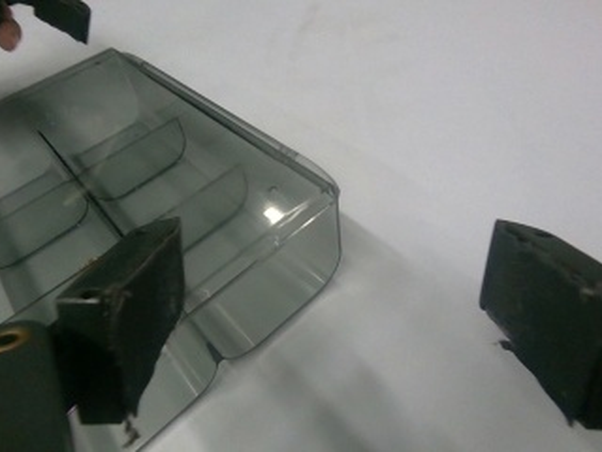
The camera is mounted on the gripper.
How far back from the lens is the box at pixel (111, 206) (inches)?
8.4 in
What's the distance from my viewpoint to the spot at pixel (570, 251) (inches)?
3.1 in
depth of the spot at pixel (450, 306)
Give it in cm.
15.4 cm
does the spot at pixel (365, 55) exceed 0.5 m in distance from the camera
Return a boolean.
false
